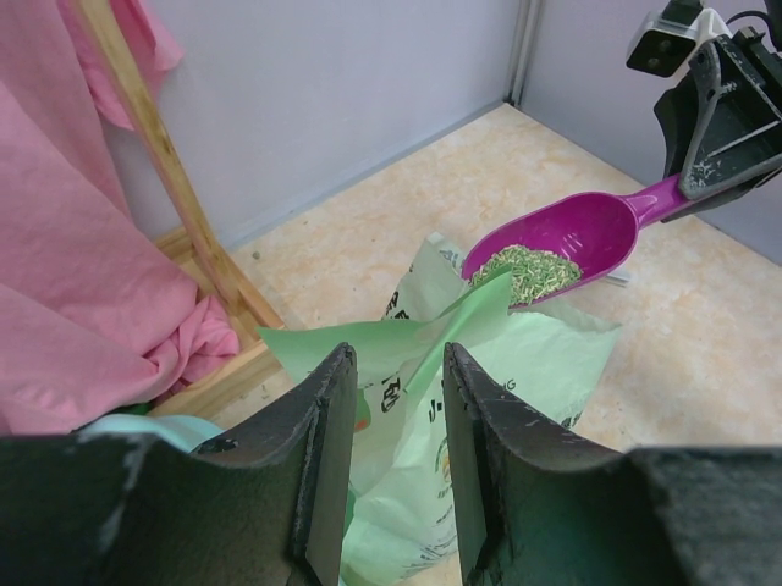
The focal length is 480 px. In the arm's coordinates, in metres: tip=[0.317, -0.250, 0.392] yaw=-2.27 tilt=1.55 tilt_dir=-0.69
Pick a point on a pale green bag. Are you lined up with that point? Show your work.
Pale green bag: at (546, 353)
Where the gripper would land if it went straight down: (410, 516)
Error right in the picture ≈ 0.089 m
Error up in the picture ≈ 0.084 m
Picture right, in the arm's axes = (cos(yaw), sin(yaw)) = (cos(-2.27), sin(-2.27)) = (-0.644, -0.765)
Picture up, in the arm's axes = (-sin(yaw), cos(yaw)) = (0.765, -0.644)
Move = error right × picture right + error up × picture up = 0.089 × (-0.644, -0.765) + 0.084 × (0.765, -0.644) = (0.007, -0.122) m
Goal = tip + move = (0.317, -0.250) + (0.007, -0.122) = (0.324, -0.372) m
Length of the move = √(0.007² + (-0.122)²) = 0.122 m
Lined up (within 0.02 m)? 0.122 ≥ 0.02, so no
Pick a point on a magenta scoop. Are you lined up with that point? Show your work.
Magenta scoop: at (590, 228)
Where the gripper would land if it went straight down: (410, 516)
Error right in the picture ≈ 0.127 m
Error up in the picture ≈ 0.163 m
Picture right, in the arm's axes = (cos(yaw), sin(yaw)) = (cos(-2.27), sin(-2.27)) = (-0.644, -0.765)
Picture up, in the arm's axes = (-sin(yaw), cos(yaw)) = (0.765, -0.644)
Move = error right × picture right + error up × picture up = 0.127 × (-0.644, -0.765) + 0.163 × (0.765, -0.644) = (0.043, -0.202) m
Goal = tip + move = (0.317, -0.250) + (0.043, -0.202) = (0.360, -0.452) m
Length of the move = √(0.043² + (-0.202)²) = 0.207 m
Lined up (within 0.02 m)? 0.207 ≥ 0.02, so no
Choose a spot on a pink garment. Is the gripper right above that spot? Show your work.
Pink garment: at (104, 311)
Where the gripper would land if it went straight down: (410, 516)
Error right in the picture ≈ -0.290 m
Error up in the picture ≈ 0.186 m
Picture right, in the arm's axes = (cos(yaw), sin(yaw)) = (cos(-2.27), sin(-2.27)) = (-0.644, -0.765)
Picture up, in the arm's axes = (-sin(yaw), cos(yaw)) = (0.765, -0.644)
Move = error right × picture right + error up × picture up = -0.290 × (-0.644, -0.765) + 0.186 × (0.765, -0.644) = (0.329, 0.102) m
Goal = tip + move = (0.317, -0.250) + (0.329, 0.102) = (0.646, -0.148) m
Length of the move = √(0.329² + 0.102²) = 0.344 m
Lined up (within 0.02 m)? 0.344 ≥ 0.02, so no
